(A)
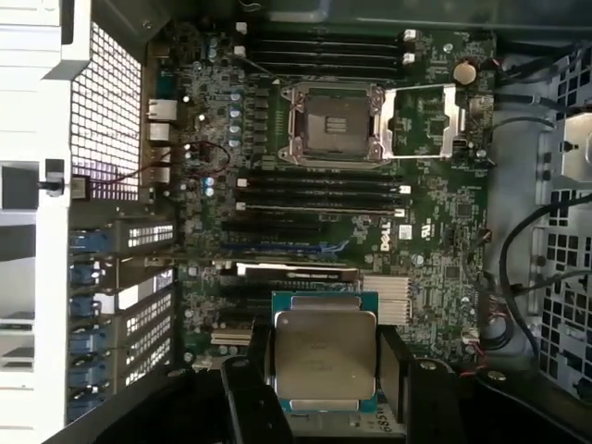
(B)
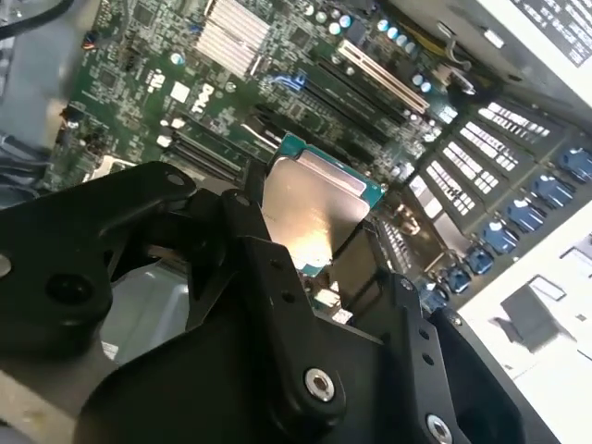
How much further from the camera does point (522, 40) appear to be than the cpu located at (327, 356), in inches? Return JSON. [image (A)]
{"result_in": 7.4}
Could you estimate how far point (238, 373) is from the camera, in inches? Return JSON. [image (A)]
{"result_in": 4.3}
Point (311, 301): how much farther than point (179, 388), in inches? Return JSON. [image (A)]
{"result_in": 2.3}
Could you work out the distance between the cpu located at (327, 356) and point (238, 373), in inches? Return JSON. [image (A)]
{"result_in": 2.2}
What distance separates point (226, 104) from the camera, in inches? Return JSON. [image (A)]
{"result_in": 13.1}
